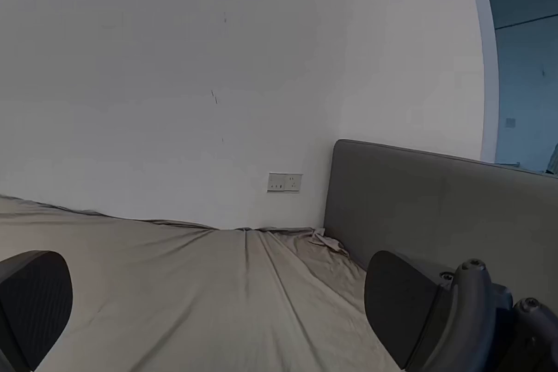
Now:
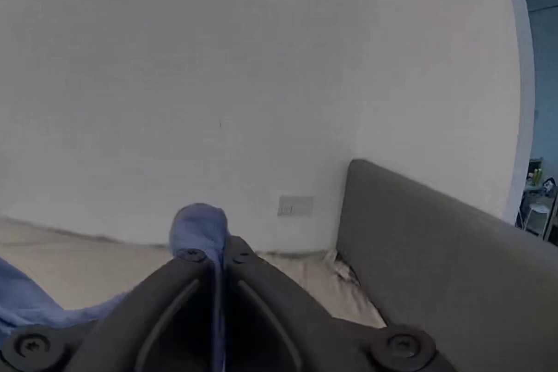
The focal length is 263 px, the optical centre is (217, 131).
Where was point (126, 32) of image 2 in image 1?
[133, 13]
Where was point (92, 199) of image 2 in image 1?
[84, 172]
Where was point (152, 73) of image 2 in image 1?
[154, 51]
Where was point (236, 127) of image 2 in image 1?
[231, 103]
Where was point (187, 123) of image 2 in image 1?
[184, 98]
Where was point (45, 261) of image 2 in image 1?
[32, 230]
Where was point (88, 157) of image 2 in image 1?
[85, 129]
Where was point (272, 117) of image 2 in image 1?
[264, 95]
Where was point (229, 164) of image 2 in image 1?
[223, 138]
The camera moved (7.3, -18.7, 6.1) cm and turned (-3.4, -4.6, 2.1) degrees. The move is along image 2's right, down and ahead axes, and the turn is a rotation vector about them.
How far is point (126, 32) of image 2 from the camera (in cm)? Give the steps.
Match in image 1: (133, 13)
Lens distortion: too large to triangulate
Estimated depth ≈ 111.3 cm
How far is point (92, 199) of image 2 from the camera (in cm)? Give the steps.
Match in image 1: (84, 172)
Lens distortion: too large to triangulate
Estimated depth ≈ 121.3 cm
